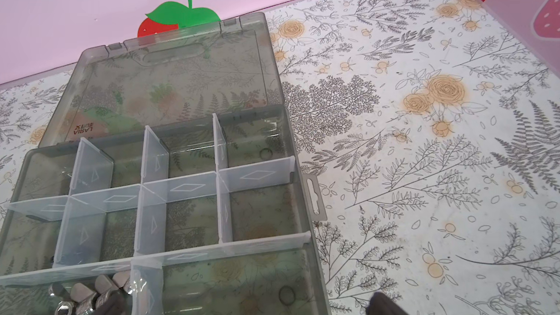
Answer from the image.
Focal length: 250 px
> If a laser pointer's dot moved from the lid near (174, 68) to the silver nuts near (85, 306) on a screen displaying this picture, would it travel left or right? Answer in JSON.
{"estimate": "left"}
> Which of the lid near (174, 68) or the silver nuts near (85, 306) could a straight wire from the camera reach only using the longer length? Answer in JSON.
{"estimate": "the lid"}
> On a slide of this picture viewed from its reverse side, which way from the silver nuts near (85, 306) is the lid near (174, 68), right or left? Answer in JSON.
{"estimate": "left"}
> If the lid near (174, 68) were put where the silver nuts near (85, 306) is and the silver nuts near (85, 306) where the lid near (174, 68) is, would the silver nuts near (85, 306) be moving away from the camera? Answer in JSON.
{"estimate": "yes"}
